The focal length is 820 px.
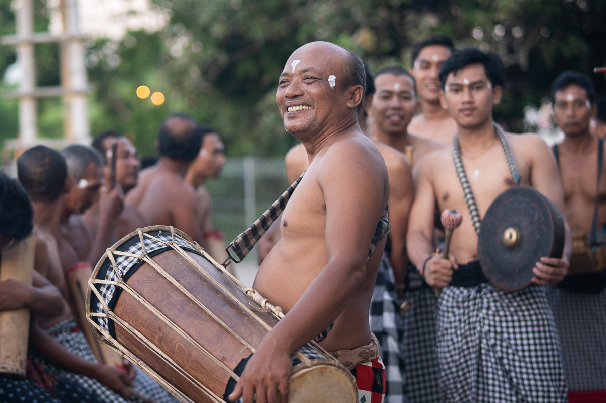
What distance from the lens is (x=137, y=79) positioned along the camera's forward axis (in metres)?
25.7

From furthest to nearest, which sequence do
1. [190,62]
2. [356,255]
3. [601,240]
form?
[190,62]
[601,240]
[356,255]

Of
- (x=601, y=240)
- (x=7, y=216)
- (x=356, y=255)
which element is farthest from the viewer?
(x=601, y=240)

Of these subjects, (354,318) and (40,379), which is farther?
(40,379)

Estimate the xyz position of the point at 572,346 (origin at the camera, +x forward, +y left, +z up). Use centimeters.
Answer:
(523, -170, -92)

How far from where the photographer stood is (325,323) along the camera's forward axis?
98.1 inches

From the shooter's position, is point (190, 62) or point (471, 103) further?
point (190, 62)

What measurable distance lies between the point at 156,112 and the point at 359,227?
2534 cm

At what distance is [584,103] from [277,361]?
3.75 meters

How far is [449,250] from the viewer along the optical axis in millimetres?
4290

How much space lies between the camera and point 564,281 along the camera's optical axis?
5.18m

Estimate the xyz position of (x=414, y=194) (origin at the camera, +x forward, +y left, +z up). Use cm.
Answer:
(453, -61, 4)

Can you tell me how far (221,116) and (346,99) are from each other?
1309 cm

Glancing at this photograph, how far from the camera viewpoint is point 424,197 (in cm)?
449

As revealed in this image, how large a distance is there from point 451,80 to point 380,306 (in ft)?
4.03

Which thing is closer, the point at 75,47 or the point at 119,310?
the point at 119,310

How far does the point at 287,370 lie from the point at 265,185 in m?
12.1

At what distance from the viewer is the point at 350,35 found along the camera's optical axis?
1223cm

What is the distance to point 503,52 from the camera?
10.8 meters

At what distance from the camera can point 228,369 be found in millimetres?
2498

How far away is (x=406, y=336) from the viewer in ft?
15.1

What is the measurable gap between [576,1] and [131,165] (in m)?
6.88

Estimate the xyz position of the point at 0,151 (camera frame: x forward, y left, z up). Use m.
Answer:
(39.88, 14.79, 2.46)
